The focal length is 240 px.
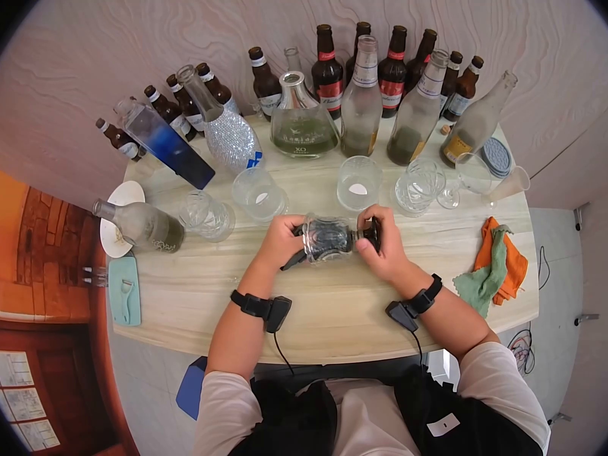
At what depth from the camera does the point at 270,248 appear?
0.399 metres

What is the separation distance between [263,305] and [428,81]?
460 millimetres

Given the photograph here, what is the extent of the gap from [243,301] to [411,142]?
17.09 inches

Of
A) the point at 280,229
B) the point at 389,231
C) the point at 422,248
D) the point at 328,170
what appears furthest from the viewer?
the point at 328,170

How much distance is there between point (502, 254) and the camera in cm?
36.3

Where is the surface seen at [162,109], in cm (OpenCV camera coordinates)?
(-35.0, -29.1, 44.3)

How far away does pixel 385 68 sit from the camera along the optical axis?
377 mm

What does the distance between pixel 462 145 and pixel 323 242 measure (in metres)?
0.345

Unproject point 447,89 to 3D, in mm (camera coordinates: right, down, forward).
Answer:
(320, -316, 385)

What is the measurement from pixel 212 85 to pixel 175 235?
347 millimetres

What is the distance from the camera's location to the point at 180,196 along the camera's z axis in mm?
537

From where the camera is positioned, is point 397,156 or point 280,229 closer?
point 280,229

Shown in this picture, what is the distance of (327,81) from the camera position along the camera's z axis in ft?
1.360

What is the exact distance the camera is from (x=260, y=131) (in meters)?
0.553

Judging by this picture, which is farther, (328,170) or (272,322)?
(328,170)

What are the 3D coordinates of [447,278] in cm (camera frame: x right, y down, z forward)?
(29.3, 10.2, 40.8)

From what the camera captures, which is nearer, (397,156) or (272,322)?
(272,322)

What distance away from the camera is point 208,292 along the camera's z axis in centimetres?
45.4

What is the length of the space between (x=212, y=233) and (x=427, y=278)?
426 millimetres

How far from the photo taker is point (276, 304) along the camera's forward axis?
0.406m

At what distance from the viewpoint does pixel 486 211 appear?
0.434 m

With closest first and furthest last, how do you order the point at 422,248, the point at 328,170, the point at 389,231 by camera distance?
1. the point at 389,231
2. the point at 422,248
3. the point at 328,170

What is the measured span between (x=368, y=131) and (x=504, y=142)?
48.5 cm
